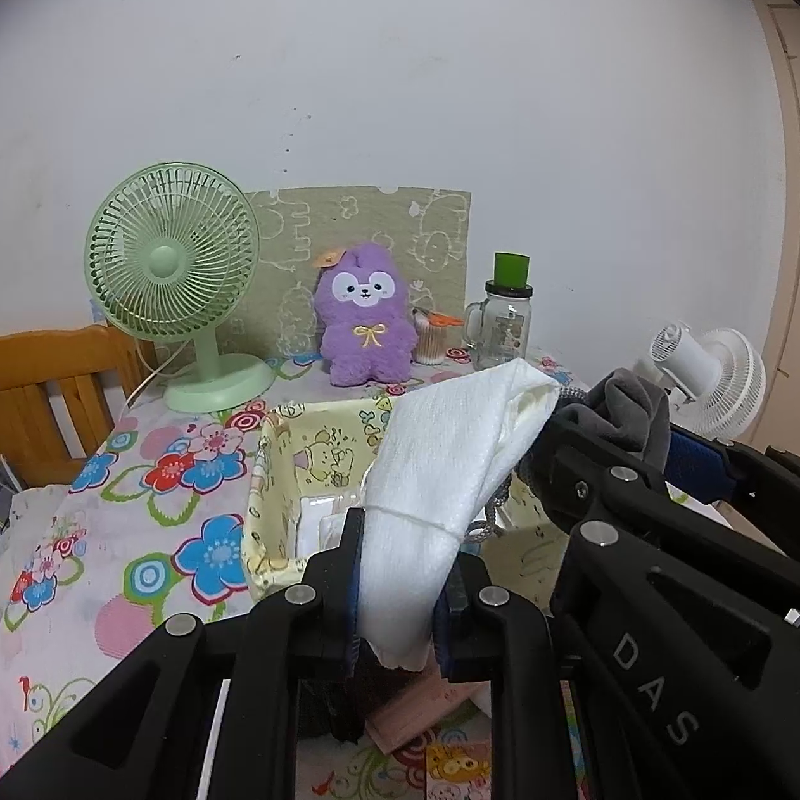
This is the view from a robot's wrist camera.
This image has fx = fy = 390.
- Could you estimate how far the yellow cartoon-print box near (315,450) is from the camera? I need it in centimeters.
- 30.6 centimeters
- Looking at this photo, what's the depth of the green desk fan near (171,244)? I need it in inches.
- 13.2 inches
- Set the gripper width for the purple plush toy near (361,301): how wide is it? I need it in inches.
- 4.9 inches
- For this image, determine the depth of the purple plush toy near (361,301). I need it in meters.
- 0.529 meters
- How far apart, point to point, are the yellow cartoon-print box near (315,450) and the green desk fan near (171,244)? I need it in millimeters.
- 274 millimeters
